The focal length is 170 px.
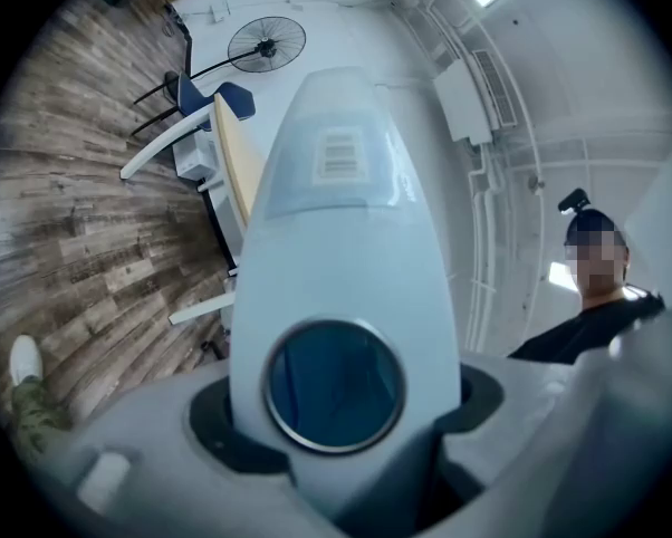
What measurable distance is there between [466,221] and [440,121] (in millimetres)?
1516

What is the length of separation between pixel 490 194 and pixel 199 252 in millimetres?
3066

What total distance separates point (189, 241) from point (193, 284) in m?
0.39

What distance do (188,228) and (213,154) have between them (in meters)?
0.86

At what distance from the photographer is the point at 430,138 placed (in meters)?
1.66

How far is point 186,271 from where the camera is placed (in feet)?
3.60

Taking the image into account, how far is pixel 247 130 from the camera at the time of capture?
128.6 centimetres

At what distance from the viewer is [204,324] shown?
3.696ft

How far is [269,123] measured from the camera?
4.320 ft

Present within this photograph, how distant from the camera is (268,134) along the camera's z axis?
1353 mm

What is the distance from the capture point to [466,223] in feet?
6.98

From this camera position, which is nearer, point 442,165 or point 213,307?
point 213,307

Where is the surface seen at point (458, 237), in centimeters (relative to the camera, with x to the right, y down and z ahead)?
(183.5, -47.6, 215.9)

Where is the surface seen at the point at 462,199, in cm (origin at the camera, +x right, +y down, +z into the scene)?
(185.5, -102.7, 199.5)

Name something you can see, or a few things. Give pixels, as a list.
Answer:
- white label (339,154)

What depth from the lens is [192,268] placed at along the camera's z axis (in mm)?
1176

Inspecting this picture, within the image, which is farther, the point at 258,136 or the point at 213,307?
the point at 258,136
